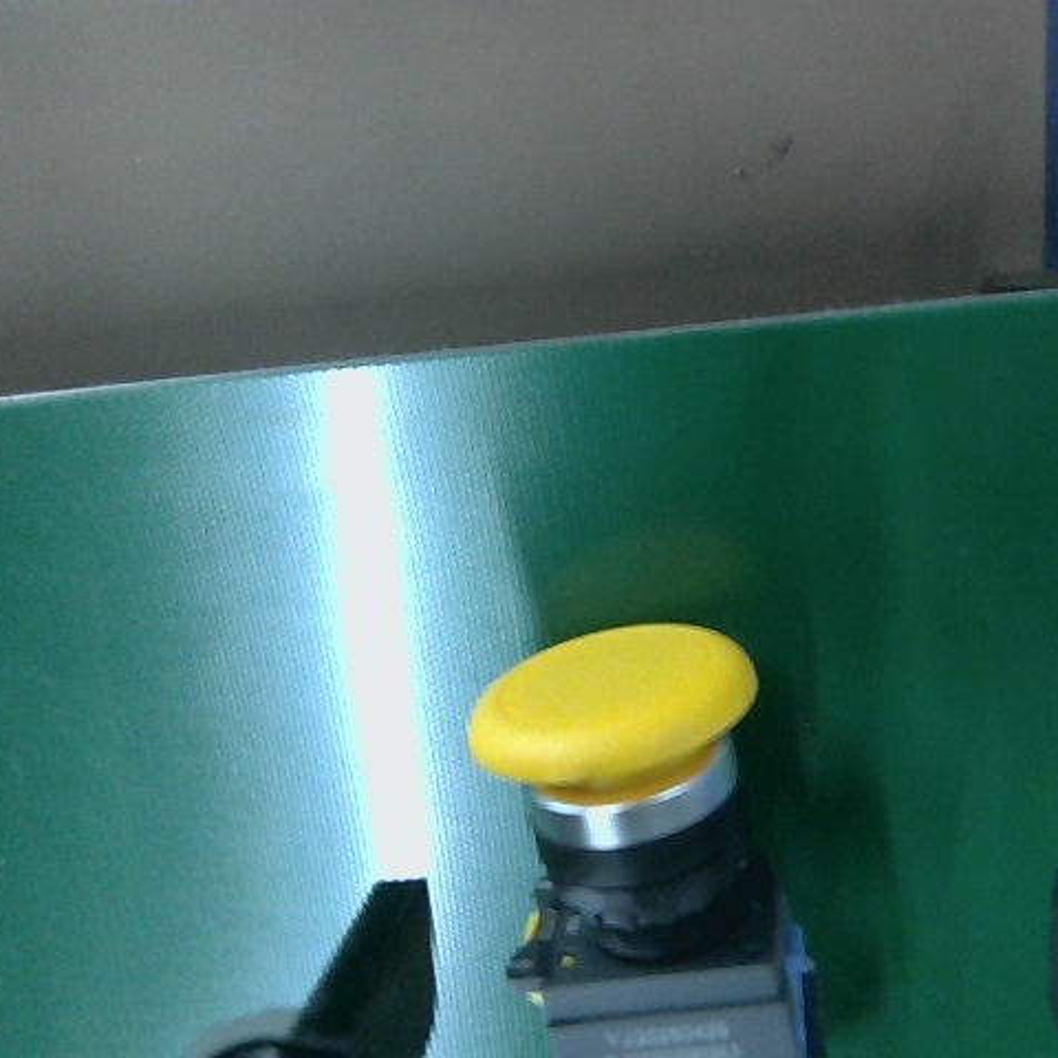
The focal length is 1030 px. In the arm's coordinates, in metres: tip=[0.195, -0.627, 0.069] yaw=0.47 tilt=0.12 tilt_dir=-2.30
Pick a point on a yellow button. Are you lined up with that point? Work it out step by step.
Yellow button: at (613, 710)
Where the gripper would land: (734, 898)
Error right in the image ≈ -0.014 m
Error up in the image ≈ 0.039 m
Image right, in the arm's axes = (cos(yaw), sin(yaw)) = (cos(0.47), sin(0.47)) = (0.892, 0.453)
Image up, in the arm's axes = (-sin(yaw), cos(yaw)) = (-0.453, 0.892)
Move = error right · image right + error up · image up = -0.014 · (0.892, 0.453) + 0.039 · (-0.453, 0.892) = (-0.030, 0.028) m
Goal = tip + move = (0.195, -0.627) + (-0.030, 0.028) = (0.165, -0.599) m
Distance to move = √((-0.030)² + 0.028²) = 0.041 m
Lined up (within 0.02 m)? 0.041 ≥ 0.02, so no
